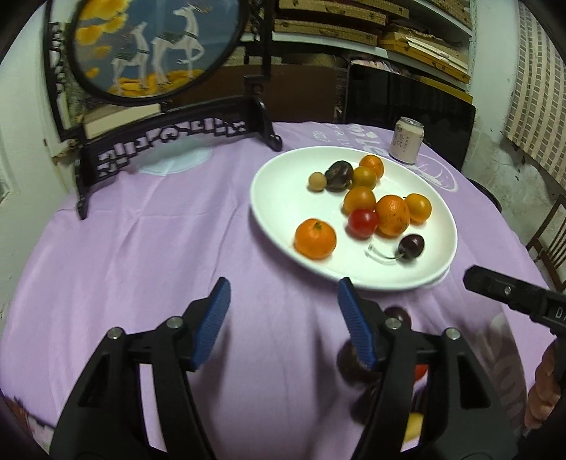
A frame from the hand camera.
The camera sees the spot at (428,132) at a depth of 38.2 inches.
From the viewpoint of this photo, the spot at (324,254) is 7.5 inches away.
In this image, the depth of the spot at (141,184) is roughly 11.9 inches.
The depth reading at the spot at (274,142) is 15.1 inches.
